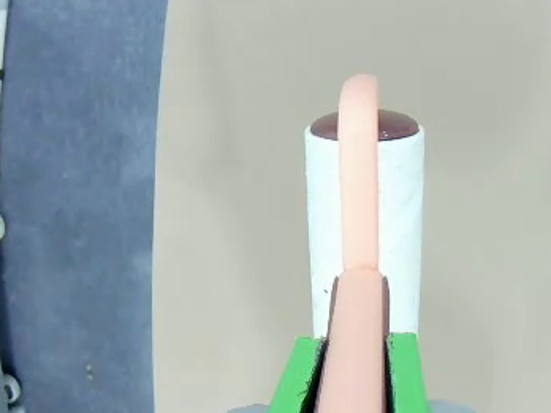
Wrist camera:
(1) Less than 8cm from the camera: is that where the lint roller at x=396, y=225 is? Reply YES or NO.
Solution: NO.
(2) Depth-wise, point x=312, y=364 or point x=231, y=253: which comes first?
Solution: Point x=312, y=364.
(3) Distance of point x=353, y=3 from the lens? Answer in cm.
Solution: 34.9cm.
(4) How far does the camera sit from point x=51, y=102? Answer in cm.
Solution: 140.4cm.
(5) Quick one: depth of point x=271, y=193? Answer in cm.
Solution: 38.0cm.
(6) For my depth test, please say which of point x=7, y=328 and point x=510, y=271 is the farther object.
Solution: Point x=7, y=328.
